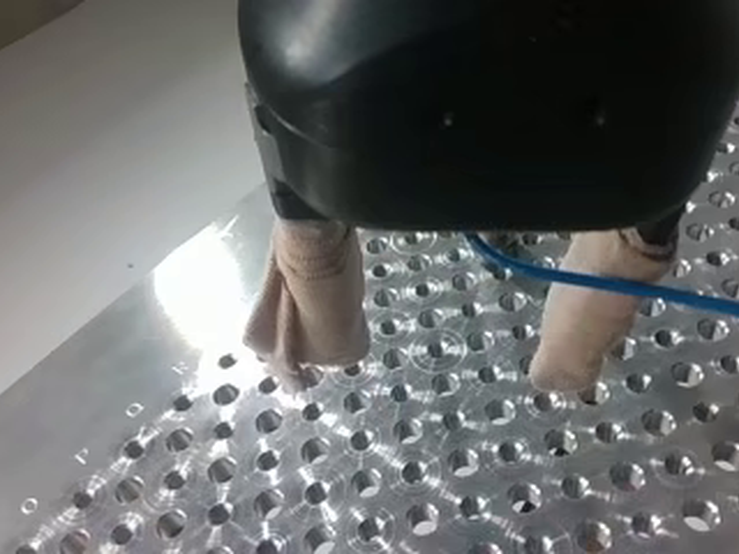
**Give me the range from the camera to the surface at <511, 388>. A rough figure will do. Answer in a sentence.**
The range from the camera to the surface at <511, 388> is 21 cm.

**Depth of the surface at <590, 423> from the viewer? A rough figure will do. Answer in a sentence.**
The distance between the lens and the surface at <590, 423> is 20 cm.

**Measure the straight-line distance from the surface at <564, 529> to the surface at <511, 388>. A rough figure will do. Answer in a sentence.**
As the crow flies, the surface at <564, 529> to the surface at <511, 388> is 5 cm.

